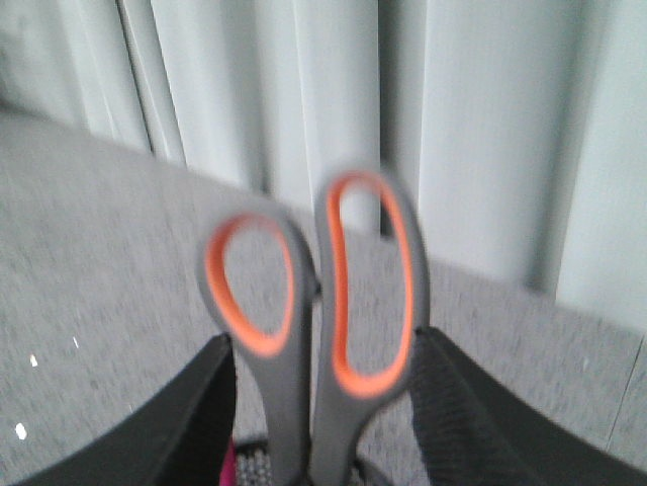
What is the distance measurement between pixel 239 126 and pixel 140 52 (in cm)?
14.0

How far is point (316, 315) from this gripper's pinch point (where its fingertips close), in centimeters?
7.9

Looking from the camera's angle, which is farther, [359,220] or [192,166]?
[192,166]

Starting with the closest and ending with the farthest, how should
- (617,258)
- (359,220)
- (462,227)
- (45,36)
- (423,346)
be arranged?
(423,346) → (617,258) → (462,227) → (359,220) → (45,36)

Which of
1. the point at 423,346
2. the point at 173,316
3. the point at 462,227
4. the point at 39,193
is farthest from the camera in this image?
the point at 39,193

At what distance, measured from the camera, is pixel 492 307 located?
35.7cm

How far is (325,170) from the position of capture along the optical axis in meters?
0.453

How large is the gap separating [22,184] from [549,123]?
1.782 feet

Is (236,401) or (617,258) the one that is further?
(617,258)

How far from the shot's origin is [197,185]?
0.545m

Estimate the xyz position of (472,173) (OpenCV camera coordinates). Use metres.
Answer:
(0.106, -0.043, 0.363)

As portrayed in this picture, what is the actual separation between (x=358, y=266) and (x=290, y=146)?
15.0 cm

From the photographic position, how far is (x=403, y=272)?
384mm

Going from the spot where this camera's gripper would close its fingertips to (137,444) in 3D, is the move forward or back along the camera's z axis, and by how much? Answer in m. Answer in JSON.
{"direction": "back", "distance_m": 0.047}

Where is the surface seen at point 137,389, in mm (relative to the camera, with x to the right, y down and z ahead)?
(-115, 95, 303)

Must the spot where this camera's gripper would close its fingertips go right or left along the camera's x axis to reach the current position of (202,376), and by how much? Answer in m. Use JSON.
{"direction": "left", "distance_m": 0.023}

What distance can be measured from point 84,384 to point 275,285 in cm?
14.6

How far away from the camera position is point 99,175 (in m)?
0.575

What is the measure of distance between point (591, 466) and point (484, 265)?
34.6cm

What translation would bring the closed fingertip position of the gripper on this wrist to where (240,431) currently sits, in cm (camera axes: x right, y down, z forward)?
(-5.0, 8.0, 16.2)

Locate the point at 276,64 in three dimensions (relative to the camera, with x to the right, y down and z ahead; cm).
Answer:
(-4.7, -15.5, 46.0)

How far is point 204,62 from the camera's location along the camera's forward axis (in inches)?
18.84

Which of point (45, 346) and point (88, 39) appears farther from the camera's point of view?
point (88, 39)

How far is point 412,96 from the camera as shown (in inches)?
15.36

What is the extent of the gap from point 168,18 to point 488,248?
36.6 centimetres

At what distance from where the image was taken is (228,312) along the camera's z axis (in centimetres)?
15.5

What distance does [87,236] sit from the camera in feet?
1.514
